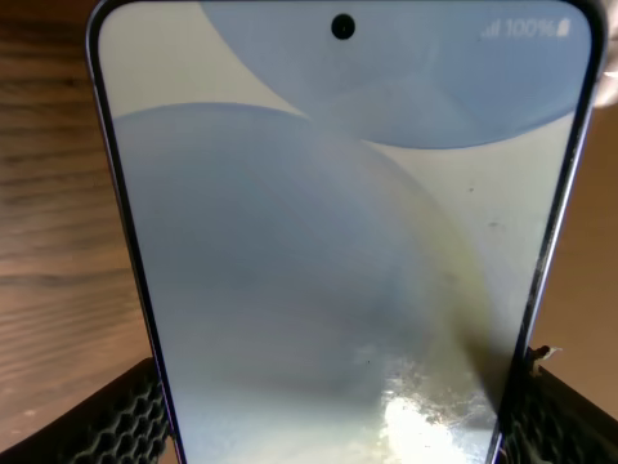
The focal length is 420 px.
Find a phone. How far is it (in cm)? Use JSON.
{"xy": [343, 135], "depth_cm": 6.6}
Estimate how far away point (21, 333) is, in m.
0.146
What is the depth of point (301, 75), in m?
0.062
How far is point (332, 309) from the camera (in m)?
0.079
